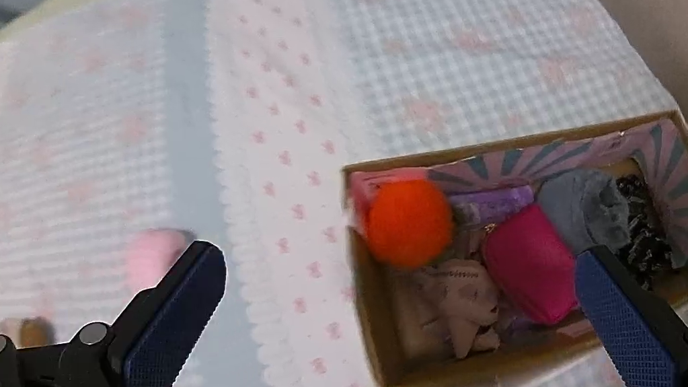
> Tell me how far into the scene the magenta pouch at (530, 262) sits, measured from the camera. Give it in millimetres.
301 millimetres.
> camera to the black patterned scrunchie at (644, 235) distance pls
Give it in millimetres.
321 millimetres.
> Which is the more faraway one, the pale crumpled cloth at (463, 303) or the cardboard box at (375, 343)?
The pale crumpled cloth.
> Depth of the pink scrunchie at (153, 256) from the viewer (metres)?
0.312 metres.
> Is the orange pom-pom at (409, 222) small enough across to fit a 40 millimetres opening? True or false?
False.
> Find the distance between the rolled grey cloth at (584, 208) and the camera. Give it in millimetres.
303 millimetres.
